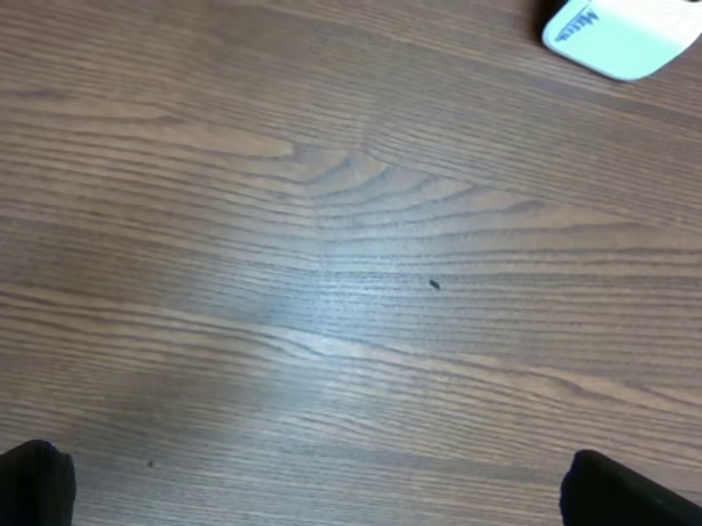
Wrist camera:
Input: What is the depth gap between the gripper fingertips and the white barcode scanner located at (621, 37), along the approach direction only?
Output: Around 31.6 cm to go.
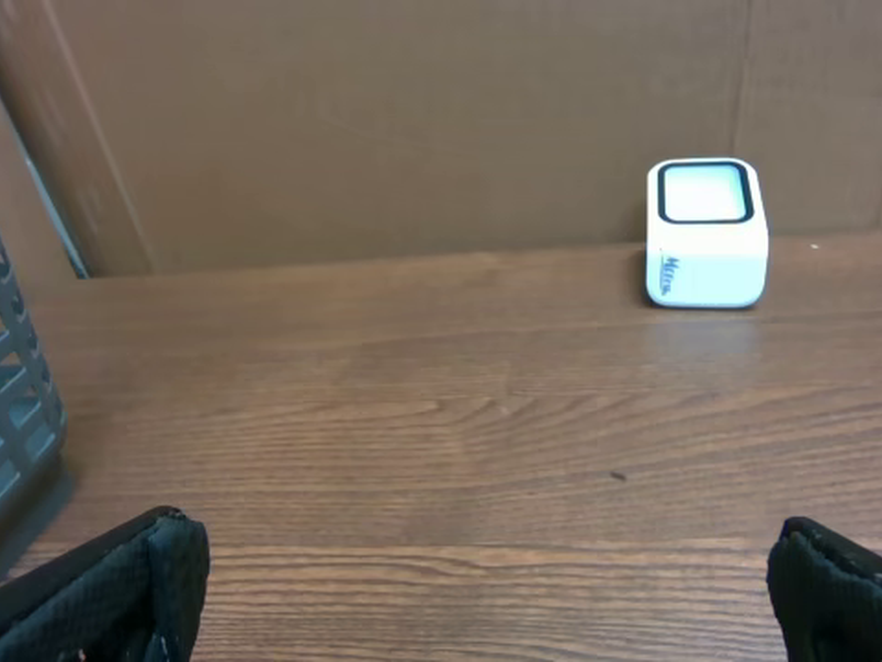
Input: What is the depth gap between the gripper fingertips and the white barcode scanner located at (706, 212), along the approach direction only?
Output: Around 39.9 cm to go.
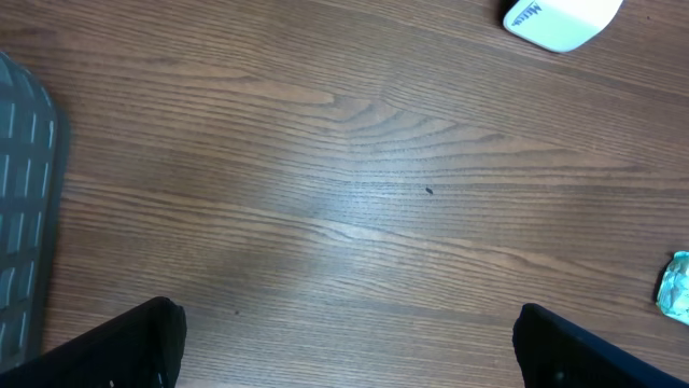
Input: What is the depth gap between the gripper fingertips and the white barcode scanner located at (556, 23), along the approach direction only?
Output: Around 31.3 cm to go.
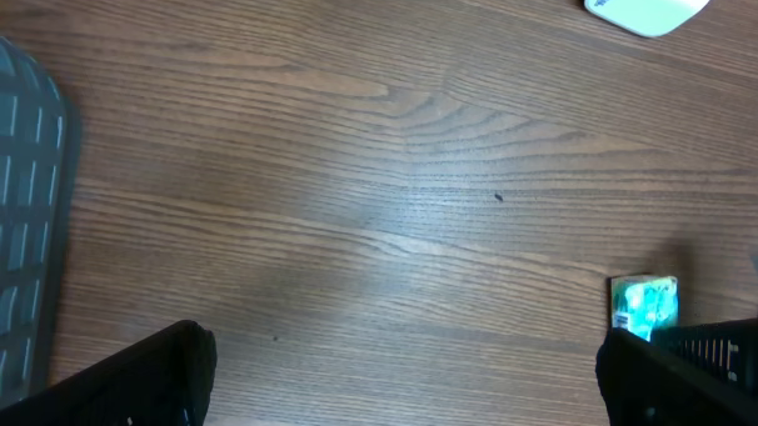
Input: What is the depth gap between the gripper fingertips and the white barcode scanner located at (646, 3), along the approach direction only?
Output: Around 31.3 cm to go.
